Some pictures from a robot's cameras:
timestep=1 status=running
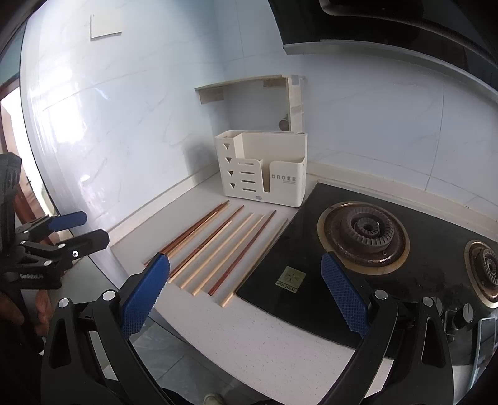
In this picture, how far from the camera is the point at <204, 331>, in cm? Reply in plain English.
The z-distance from the camera to the point at <204, 331> is 23.1cm.
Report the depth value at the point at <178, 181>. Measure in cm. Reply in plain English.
In this image, the depth of the point at <178, 181> is roughly 52.0cm.
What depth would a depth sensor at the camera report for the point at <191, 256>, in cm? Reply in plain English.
The point at <191, 256> sits 35.2cm from the camera.
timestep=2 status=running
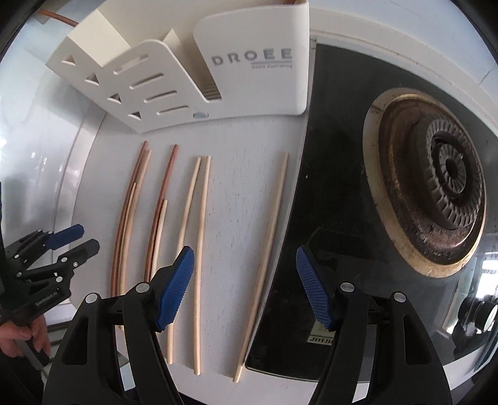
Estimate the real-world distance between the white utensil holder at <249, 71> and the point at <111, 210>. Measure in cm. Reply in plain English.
The distance of the white utensil holder at <249, 71> from the point at <111, 210> is about 20.7cm.
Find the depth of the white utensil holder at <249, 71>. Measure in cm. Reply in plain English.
Judging by eye, the white utensil holder at <249, 71> is 11.8cm from the camera.
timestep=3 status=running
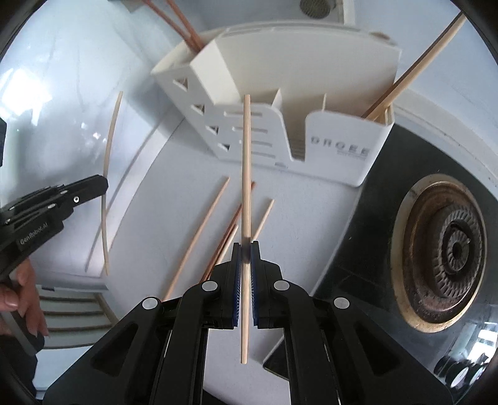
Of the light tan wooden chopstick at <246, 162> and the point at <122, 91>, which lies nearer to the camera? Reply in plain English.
Comparing how far the light tan wooden chopstick at <246, 162> and the point at <122, 91> are from the camera, the nearer is the light tan wooden chopstick at <246, 162>.
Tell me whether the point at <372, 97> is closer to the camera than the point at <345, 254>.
Yep.
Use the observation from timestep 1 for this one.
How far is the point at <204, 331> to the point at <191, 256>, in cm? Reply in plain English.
The vector from the point at <204, 331> to the point at <191, 256> has a length of 15.6cm.
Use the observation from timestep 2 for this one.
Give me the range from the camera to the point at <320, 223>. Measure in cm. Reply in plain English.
The camera is separated from the point at <320, 223> by 15.5cm.
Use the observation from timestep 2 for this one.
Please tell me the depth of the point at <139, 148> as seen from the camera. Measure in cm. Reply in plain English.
The distance from the camera to the point at <139, 148> is 19.5cm.
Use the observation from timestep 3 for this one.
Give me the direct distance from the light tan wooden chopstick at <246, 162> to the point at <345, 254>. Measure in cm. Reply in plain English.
Measured point to point, the light tan wooden chopstick at <246, 162> and the point at <345, 254> are 15.8cm apart.
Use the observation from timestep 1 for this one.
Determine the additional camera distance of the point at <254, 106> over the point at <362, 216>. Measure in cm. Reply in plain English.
From the camera, the point at <254, 106> is more distant than the point at <362, 216> by 20.1cm.
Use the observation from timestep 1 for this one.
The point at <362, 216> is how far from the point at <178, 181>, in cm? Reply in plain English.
A string stretched from the point at <178, 181> to the point at <362, 216> would measure 48.7cm.
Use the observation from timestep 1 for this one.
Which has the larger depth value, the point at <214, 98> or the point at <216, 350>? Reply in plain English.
Comparing the point at <214, 98> with the point at <216, 350>, the object at greater depth is the point at <214, 98>.
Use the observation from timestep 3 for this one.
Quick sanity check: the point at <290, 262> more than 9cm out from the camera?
Yep.
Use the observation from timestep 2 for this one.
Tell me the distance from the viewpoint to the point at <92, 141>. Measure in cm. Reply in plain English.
Judging by eye, the point at <92, 141> is 21.3cm from the camera.
